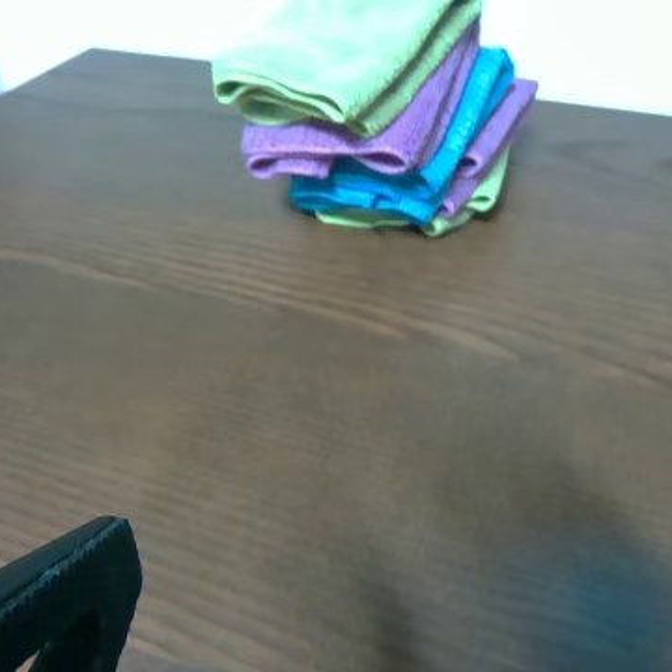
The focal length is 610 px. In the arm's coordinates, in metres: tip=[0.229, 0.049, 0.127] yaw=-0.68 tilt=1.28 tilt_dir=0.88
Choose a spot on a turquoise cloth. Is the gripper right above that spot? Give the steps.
Turquoise cloth: pixel (372, 193)
Going straight down, the gripper lands: below the picture
Gap right in the picture: about -0.020 m
Gap up in the picture: about 0.287 m
Picture right, in the arm's axes = (cos(yaw), sin(yaw)) = (cos(-0.68), sin(-0.68)) = (0.778, -0.629)
Picture up, in the arm's axes = (-sin(yaw), cos(yaw)) = (0.629, 0.778)
Move = gap right * picture right + gap up * picture up = -0.020 * (0.778, -0.629) + 0.287 * (0.629, 0.778) = (0.165, 0.236) m
Goal = tip + move = (0.229, 0.049) + (0.165, 0.236) = (0.394, 0.285) m
Distance to move = sqrt(0.165^2 + 0.236^2) = 0.288 m
Lined up (within 0.02 m)? 0.288 >= 0.02, so no
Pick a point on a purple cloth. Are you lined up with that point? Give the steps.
Purple cloth: pixel (417, 120)
Going straight down, the gripper lands: below the picture
Gap right in the picture: about 0.006 m
Gap up in the picture: about 0.281 m
Picture right, in the arm's axes = (cos(yaw), sin(yaw)) = (cos(-0.68), sin(-0.68)) = (0.778, -0.629)
Picture up, in the arm's axes = (-sin(yaw), cos(yaw)) = (0.629, 0.778)
Move = gap right * picture right + gap up * picture up = 0.006 * (0.778, -0.629) + 0.281 * (0.629, 0.778) = (0.181, 0.215) m
Goal = tip + move = (0.229, 0.049) + (0.181, 0.215) = (0.410, 0.264) m
Distance to move = sqrt(0.181^2 + 0.215^2) = 0.281 m
Lined up (within 0.02 m)? 0.281 >= 0.02, so no
